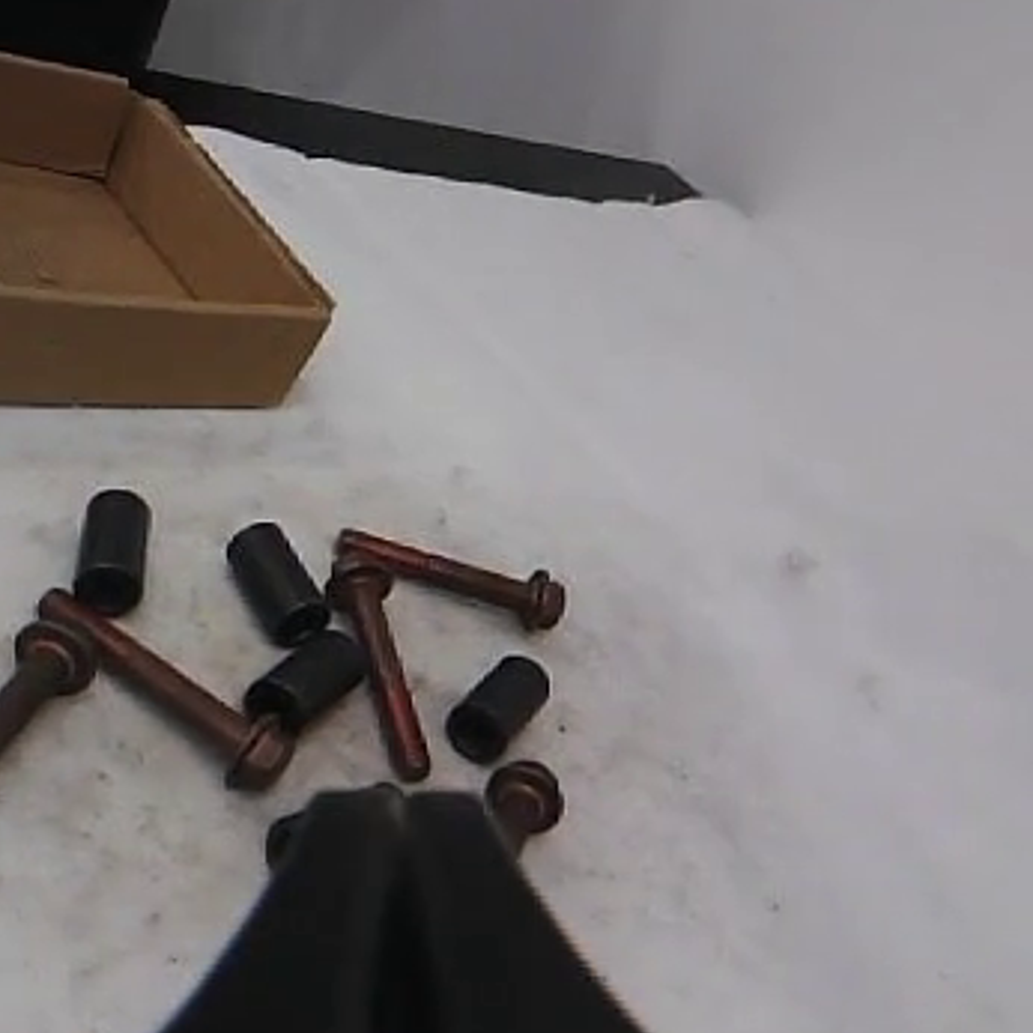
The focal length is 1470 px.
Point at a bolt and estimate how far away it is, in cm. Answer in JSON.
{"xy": [523, 798], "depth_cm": 37.2}
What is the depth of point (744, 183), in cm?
97.2
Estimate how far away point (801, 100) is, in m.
0.932
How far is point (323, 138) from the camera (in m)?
0.747
